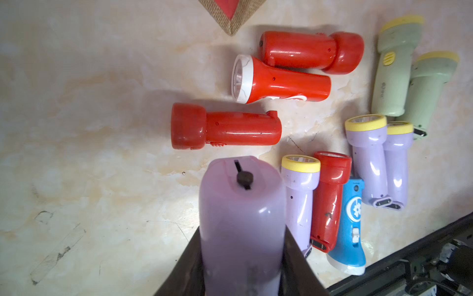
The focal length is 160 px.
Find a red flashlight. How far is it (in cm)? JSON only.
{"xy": [197, 127], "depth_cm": 15.8}
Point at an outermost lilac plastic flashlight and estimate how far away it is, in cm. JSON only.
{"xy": [365, 127], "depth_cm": 21.2}
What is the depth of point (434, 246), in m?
0.307
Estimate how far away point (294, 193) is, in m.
0.201
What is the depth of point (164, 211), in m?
0.198
